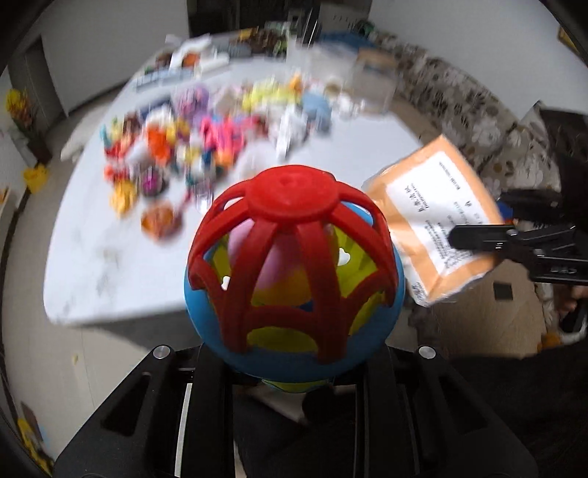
In the real scene, the spot at pixel x=359, y=324 and the spot at pixel x=199, y=369 are separated by 56 millimetres, point to point.
In this image, the spot at pixel x=186, y=86 is behind the spot at pixel x=199, y=369 by roughly 419 millimetres.
Of the spot at pixel x=359, y=324 and the spot at pixel x=243, y=71, the one in front from the camera's view is the spot at pixel x=359, y=324.
